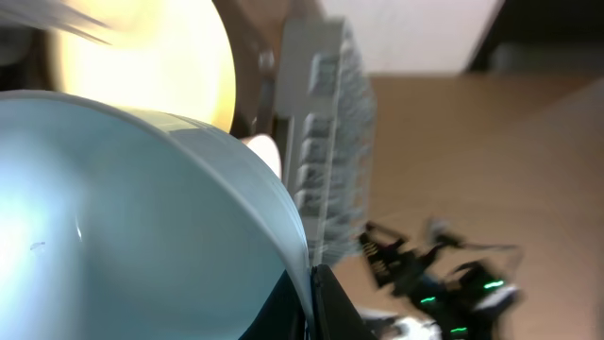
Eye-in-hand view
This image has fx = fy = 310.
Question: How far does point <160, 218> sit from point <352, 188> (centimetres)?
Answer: 75.5 centimetres.

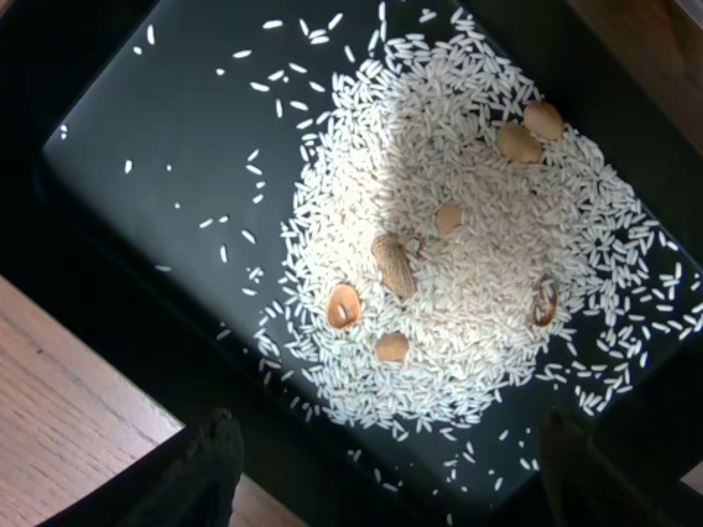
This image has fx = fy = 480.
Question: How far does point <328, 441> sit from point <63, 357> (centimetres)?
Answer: 12.1 centimetres.

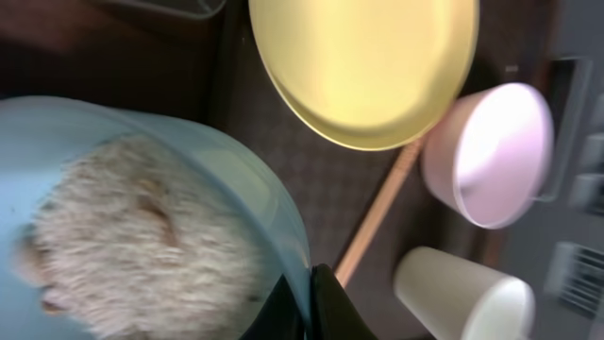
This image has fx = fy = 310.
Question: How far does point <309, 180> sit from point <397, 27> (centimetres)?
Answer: 13.7 centimetres.

